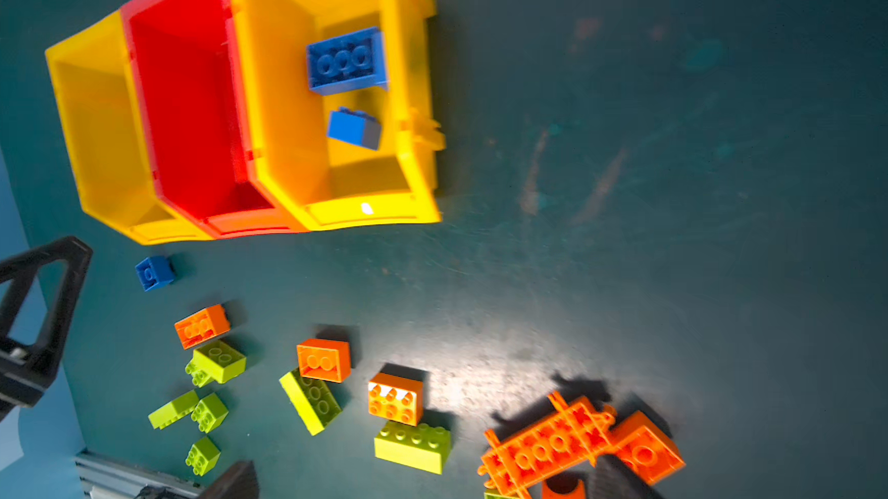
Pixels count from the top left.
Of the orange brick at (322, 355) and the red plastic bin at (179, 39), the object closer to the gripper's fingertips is the orange brick.
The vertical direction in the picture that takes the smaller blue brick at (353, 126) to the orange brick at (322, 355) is down.
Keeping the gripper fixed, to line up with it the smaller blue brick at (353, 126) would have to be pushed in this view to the right.
